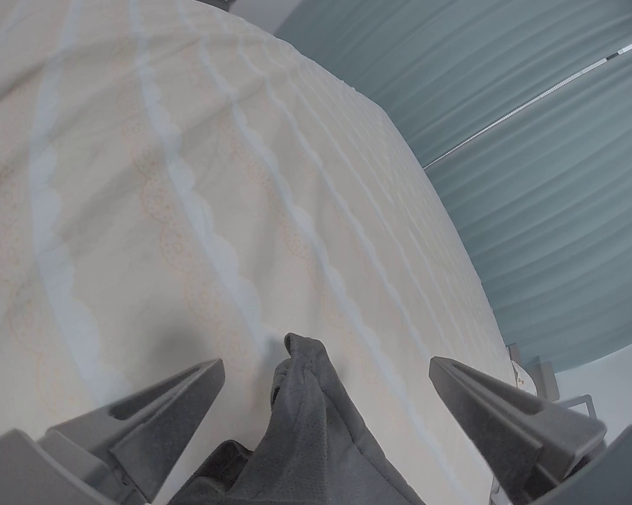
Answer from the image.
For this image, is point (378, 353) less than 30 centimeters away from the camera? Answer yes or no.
Yes
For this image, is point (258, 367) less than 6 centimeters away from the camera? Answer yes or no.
No
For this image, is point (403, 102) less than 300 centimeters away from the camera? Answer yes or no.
Yes
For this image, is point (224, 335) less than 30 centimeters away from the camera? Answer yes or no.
Yes
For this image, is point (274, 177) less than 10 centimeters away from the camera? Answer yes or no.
No
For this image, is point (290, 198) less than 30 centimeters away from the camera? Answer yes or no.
Yes
